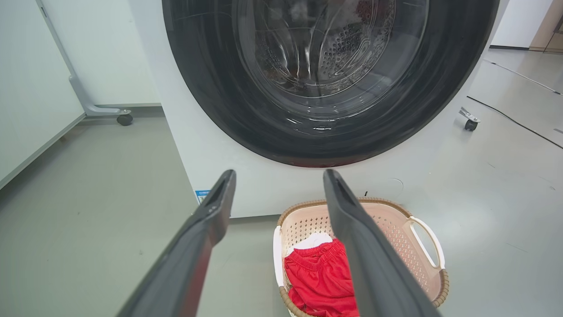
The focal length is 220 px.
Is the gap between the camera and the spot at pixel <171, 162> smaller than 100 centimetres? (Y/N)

Y

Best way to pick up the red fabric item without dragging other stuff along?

Pinch a loose fold near the top and lift slowly straight up so nothing else comes with it.

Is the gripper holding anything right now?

No, the jaws are open with nothing between them.

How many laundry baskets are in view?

There is one laundry basket.

